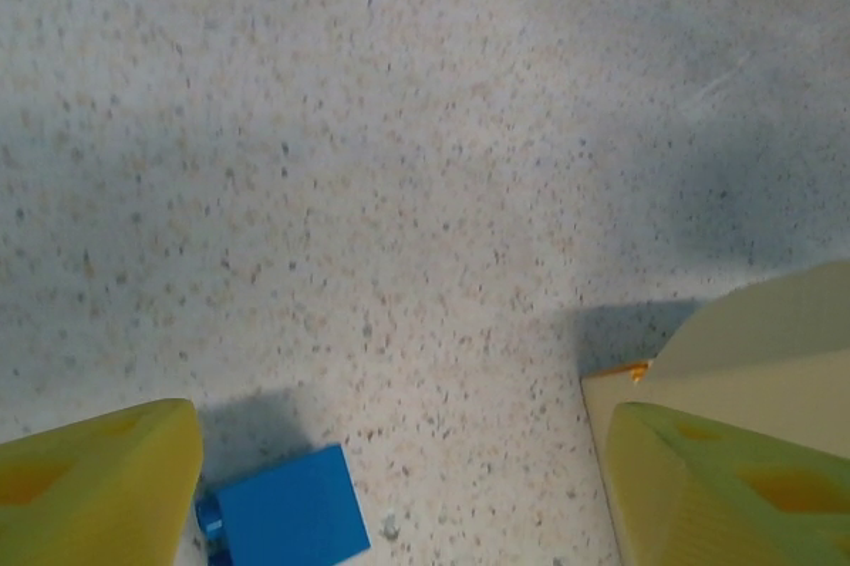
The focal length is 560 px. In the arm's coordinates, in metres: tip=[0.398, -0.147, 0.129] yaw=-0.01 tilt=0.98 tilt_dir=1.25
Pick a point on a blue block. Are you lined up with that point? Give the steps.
Blue block: pixel (292, 515)
Going straight down, the gripper lands at: (264, 456)
Gap right in the image ≈ 0.003 m
Gap up in the image ≈ -0.017 m
Image right, in the arm's axes = (cos(yaw), sin(yaw)) = (cos(-0.01), sin(-0.01)) = (1.000, -0.010)
Image up, in the arm's axes = (-sin(yaw), cos(yaw)) = (0.010, 1.000)
Move = gap right × image right + gap up × image up = 0.003 × (1.000, -0.010) + (-0.017) × (0.010, 1.000) = (0.003, -0.017) m
Target = tip + move = (0.398, -0.147) + (0.003, -0.017) = (0.401, -0.164) m
Distance to move = √(0.003² + (-0.017)²) = 0.017 m
Lined up (within 0.02 m)? 0.017 < 0.02, so yes
